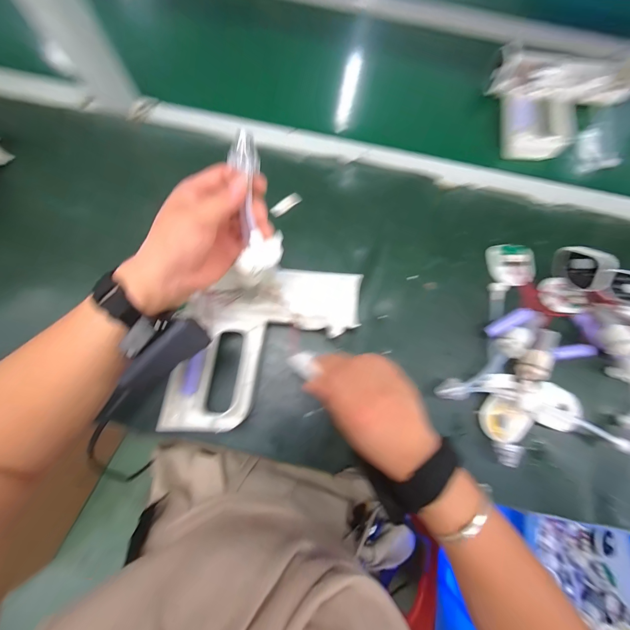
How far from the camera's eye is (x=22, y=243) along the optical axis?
37.7 centimetres

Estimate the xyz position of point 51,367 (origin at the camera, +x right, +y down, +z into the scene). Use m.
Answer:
(-0.196, 0.039, 0.205)

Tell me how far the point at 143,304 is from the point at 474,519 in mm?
317

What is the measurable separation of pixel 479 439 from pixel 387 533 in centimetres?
20.9

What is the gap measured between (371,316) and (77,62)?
511 millimetres

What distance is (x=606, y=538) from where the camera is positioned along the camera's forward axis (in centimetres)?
54.0

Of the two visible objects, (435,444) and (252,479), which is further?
(252,479)

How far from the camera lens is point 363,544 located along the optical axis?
0.365 m

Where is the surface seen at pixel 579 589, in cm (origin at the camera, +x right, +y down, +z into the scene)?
(46.2, 48.1, 48.2)

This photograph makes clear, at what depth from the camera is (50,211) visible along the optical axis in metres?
0.390

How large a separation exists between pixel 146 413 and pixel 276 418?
0.468ft

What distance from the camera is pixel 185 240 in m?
0.207

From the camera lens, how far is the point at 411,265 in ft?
1.210

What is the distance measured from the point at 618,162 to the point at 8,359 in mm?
908

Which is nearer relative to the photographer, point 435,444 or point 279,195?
point 435,444

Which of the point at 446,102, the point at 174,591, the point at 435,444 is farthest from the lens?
the point at 446,102

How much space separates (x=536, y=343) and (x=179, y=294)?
15.69 inches

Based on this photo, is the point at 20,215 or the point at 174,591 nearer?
the point at 174,591

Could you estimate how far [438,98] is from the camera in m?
0.642

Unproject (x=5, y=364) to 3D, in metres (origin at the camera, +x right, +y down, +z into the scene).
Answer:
(-0.235, 0.038, 0.209)

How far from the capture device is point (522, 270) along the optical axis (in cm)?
36.5

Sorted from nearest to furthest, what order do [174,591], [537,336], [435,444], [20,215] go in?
1. [174,591]
2. [435,444]
3. [537,336]
4. [20,215]

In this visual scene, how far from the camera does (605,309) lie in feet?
1.163
